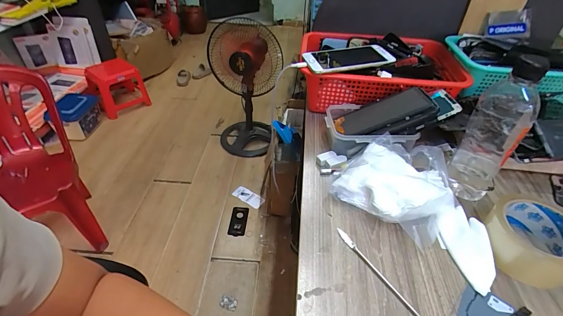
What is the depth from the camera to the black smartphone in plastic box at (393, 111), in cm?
48.3
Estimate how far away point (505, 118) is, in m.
0.36
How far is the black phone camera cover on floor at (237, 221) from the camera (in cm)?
130.5
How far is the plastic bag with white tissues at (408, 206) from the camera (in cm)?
40.3
